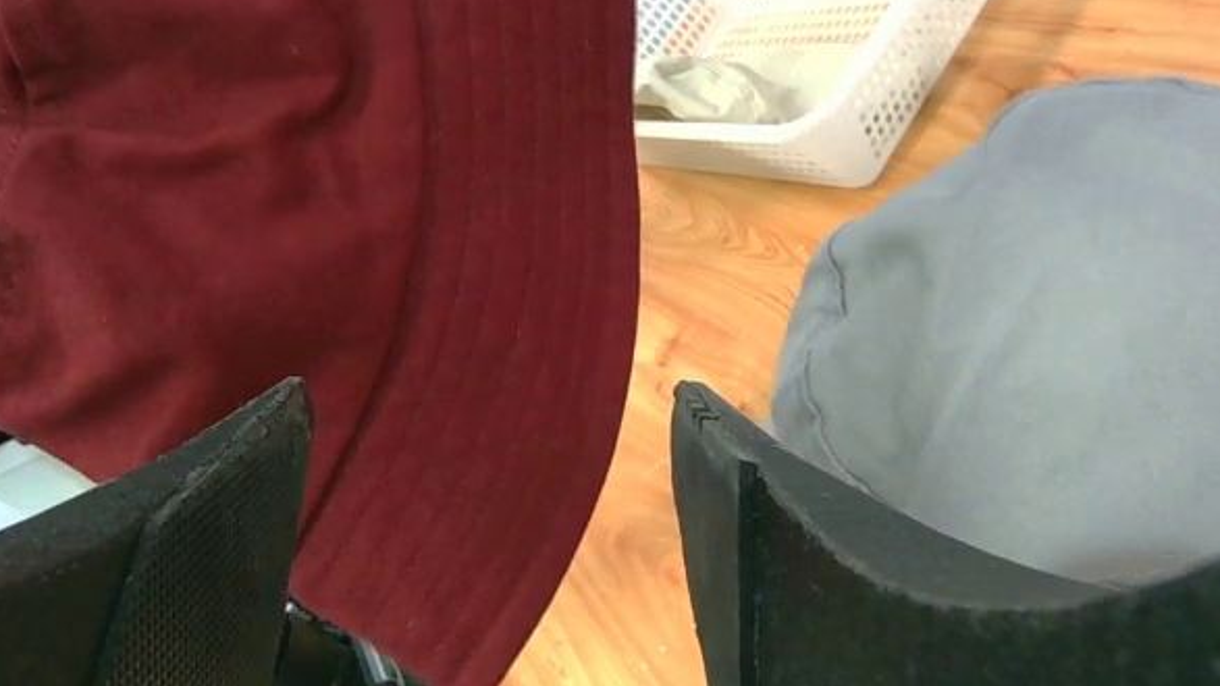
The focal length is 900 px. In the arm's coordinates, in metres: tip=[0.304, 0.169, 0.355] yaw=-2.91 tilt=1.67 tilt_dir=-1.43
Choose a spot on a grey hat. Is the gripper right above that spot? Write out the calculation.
Grey hat: at (1098, 371)
Spot straight below the gripper: below the picture
Gap right in the picture ~ 0.083 m
Gap up in the picture ~ 0.028 m
Picture right, in the arm's axes = (cos(yaw), sin(yaw)) = (cos(-2.91), sin(-2.91)) = (-0.973, -0.230)
Picture up, in the arm's axes = (-sin(yaw), cos(yaw)) = (0.230, -0.973)
Move = gap right * picture right + gap up * picture up = 0.083 * (-0.973, -0.230) + 0.028 * (0.230, -0.973) = (-0.074, -0.046) m
New position = tip + move = (0.304, 0.169) + (-0.074, -0.046) = (0.230, 0.123) m
Length of the move = sqrt((-0.074)**2 + (-0.046)**2) = 0.087 m
Lined up (within 0.02 m)? 0.087 >= 0.02, so no
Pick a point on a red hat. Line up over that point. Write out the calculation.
Red hat: at (94, 190)
Spot straight below the gripper: below the picture
Gap right in the picture ~ -0.046 m
Gap up in the picture ~ 0.035 m
Picture right, in the arm's axes = (cos(yaw), sin(yaw)) = (cos(-2.91), sin(-2.91)) = (-0.973, -0.230)
Picture up, in the arm's axes = (-sin(yaw), cos(yaw)) = (0.230, -0.973)
Move = gap right * picture right + gap up * picture up = -0.046 * (-0.973, -0.230) + 0.035 * (0.230, -0.973) = (0.053, -0.023) m
New position = tip + move = (0.304, 0.169) + (0.053, -0.023) = (0.357, 0.146) m
Length of the move = sqrt(0.053**2 + (-0.023)**2) = 0.058 m
Lined up already (within 0.02 m)? 0.058 >= 0.02, so no
